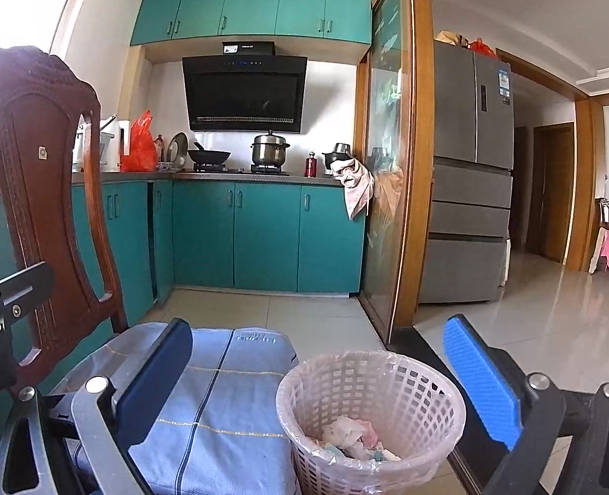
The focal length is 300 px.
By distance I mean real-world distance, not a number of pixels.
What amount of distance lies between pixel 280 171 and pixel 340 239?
617 mm

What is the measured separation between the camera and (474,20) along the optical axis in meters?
1.931

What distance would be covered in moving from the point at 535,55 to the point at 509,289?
2.577 m

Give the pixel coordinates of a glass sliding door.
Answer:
(386, 190)

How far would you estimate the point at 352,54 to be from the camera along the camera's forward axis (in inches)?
76.29

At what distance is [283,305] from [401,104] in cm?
131.4

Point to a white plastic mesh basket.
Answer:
[371, 426]

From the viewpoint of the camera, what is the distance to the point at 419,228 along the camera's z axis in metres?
1.448

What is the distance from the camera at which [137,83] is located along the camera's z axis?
174.0 centimetres

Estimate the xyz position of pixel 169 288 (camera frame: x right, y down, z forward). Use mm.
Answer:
(-849, 260, 1766)

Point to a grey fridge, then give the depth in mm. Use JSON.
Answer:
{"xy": [470, 175], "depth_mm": 1698}

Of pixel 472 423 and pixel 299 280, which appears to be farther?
pixel 299 280

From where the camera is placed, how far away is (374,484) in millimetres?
271

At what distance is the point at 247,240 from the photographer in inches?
73.70

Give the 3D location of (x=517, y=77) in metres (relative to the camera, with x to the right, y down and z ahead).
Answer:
(2.678, -2.128, 2.685)

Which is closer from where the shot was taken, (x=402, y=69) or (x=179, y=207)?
(x=402, y=69)

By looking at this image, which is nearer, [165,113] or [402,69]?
[402,69]

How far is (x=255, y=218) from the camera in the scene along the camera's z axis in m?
1.844

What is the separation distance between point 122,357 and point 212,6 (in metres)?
2.202

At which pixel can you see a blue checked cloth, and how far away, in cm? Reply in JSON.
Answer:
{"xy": [206, 426], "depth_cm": 36.9}

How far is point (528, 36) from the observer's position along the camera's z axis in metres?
1.828
